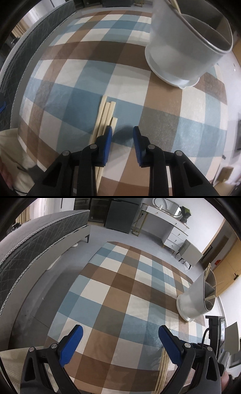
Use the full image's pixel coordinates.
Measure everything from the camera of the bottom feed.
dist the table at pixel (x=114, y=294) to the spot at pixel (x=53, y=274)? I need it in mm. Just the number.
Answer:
683
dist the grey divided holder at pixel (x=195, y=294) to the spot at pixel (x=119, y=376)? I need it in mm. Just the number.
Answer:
290
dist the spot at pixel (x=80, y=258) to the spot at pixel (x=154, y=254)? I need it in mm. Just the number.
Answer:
1042
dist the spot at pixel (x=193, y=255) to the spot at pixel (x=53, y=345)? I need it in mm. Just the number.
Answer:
1984
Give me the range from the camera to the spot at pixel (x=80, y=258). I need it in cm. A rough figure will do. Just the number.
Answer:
76
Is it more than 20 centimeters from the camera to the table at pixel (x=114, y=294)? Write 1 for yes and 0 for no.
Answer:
1
